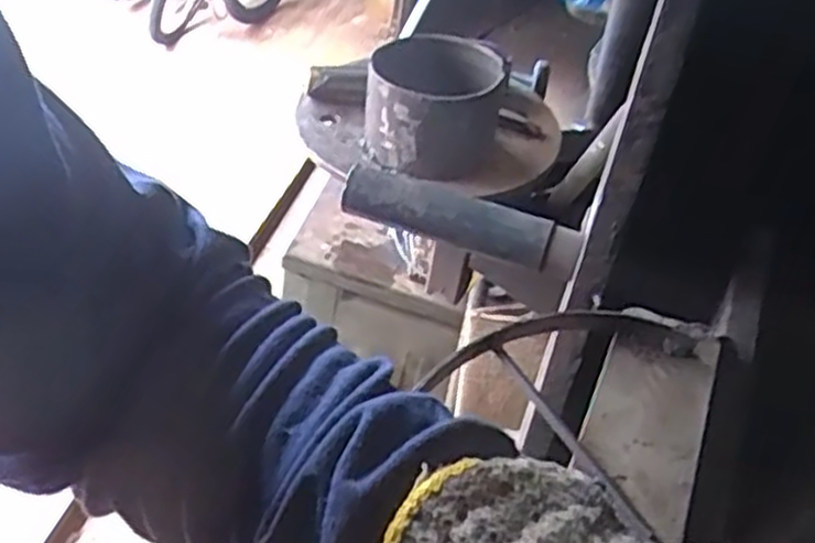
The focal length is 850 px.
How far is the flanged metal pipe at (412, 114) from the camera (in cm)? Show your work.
Edges: (299, 99), (562, 134)
Physical size ~ 23.3 cm
Size in the image = sqrt((562 - 299)**2 + (134 - 99)**2) = 265 px
Distance = focal length * physical size / size in the image = 850 * 23.3 / 265 = 74.7 cm
